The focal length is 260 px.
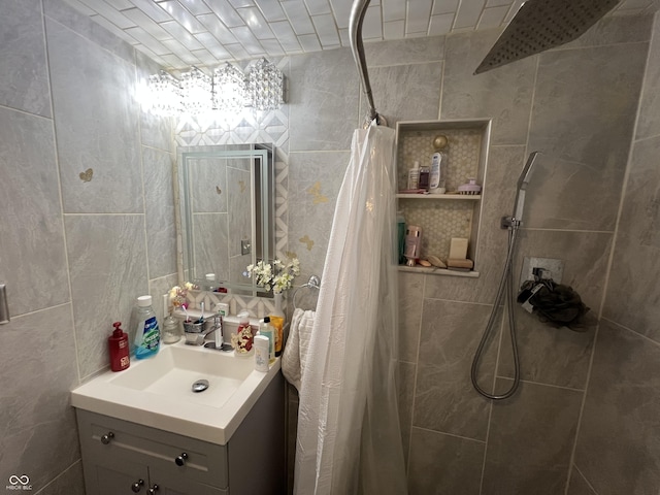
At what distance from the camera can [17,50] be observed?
2.45ft

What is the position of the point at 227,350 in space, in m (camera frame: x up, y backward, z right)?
(-0.49, -1.24, -0.49)

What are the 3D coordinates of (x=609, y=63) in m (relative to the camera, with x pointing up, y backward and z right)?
(0.63, -0.90, 0.97)

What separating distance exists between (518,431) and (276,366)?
108cm

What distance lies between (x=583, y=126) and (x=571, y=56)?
0.24 m

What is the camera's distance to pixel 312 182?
1.18 meters

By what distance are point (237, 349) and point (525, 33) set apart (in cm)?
136

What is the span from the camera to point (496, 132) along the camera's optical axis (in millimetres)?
995

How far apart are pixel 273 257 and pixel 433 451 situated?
3.82 feet

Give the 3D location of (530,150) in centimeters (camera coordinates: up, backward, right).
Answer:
(37, -98, 75)

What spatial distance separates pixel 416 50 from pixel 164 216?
4.35 feet

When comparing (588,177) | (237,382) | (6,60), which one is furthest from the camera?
(237,382)

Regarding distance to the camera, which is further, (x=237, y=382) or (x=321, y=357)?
(x=237, y=382)

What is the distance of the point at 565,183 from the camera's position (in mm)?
984

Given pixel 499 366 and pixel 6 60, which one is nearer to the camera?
pixel 6 60

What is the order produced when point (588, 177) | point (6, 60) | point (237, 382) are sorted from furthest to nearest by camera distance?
point (237, 382) > point (588, 177) > point (6, 60)

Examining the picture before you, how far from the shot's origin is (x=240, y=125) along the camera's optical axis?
122 cm

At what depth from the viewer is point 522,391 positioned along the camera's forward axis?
1.10m

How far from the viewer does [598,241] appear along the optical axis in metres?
0.98

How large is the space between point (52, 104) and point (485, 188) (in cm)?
151

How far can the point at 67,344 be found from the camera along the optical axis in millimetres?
914

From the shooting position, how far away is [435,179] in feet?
3.47

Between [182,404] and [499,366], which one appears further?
[499,366]
